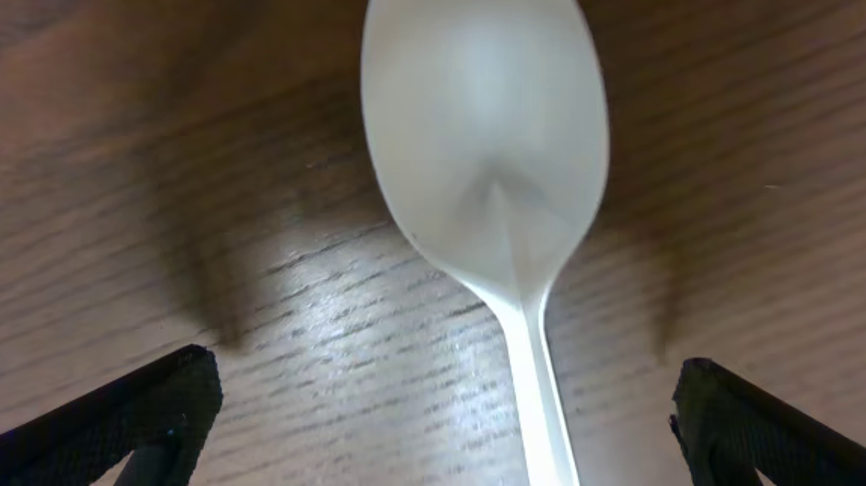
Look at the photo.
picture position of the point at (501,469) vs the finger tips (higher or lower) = Lower.
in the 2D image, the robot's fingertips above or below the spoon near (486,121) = Below.
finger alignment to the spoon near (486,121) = 1 cm to the right; 5 cm up.
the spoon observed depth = 8 cm.
